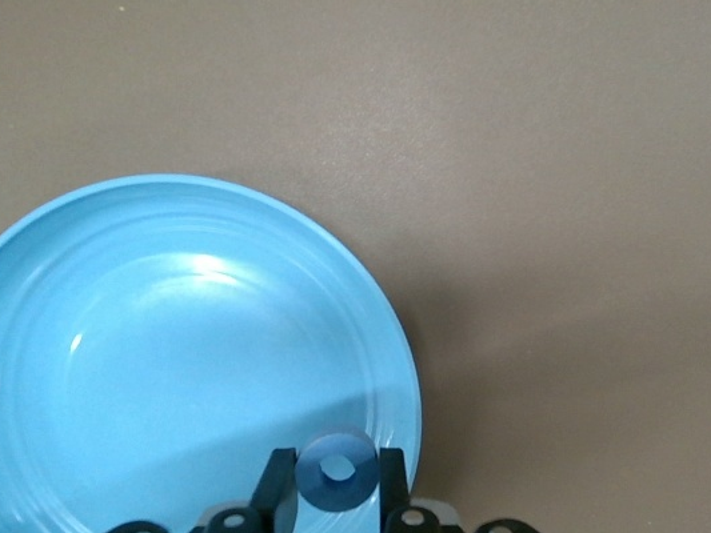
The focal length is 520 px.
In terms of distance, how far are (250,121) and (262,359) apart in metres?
0.102

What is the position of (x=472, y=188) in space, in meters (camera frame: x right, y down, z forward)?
(0.051, -0.034, 0.224)

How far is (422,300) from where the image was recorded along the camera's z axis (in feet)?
0.744

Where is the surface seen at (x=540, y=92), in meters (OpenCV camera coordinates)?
(0.079, -0.074, 0.221)

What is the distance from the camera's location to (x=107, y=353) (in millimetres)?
222

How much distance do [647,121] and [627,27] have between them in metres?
0.041

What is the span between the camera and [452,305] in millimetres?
227

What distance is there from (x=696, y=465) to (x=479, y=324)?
0.397 feet

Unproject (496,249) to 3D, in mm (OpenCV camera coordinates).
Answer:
(62, -7, 225)

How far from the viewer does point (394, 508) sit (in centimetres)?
12.1

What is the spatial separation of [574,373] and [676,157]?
0.104 meters

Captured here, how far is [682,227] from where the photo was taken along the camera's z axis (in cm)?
22.2

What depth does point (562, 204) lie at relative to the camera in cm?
22.3

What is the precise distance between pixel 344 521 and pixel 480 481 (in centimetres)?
6.4

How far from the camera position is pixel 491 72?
0.724 feet

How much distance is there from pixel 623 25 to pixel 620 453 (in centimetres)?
18.8

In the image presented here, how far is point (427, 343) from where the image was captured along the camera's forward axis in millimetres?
228

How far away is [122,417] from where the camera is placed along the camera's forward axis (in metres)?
0.224
